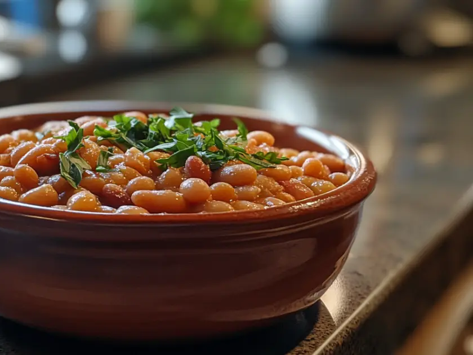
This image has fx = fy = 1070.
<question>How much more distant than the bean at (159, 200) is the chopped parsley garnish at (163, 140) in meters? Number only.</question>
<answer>0.047</answer>
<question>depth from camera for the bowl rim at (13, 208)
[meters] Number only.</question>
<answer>0.286</answer>
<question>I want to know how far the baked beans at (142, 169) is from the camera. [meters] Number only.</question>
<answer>0.328</answer>
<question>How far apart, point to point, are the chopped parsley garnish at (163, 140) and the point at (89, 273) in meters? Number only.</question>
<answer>0.079</answer>
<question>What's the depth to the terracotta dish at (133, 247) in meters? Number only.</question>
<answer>0.283</answer>
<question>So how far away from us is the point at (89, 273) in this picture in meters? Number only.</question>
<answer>0.288</answer>
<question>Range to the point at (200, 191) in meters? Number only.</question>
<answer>0.308</answer>
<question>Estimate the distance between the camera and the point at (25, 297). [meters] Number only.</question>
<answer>0.298</answer>
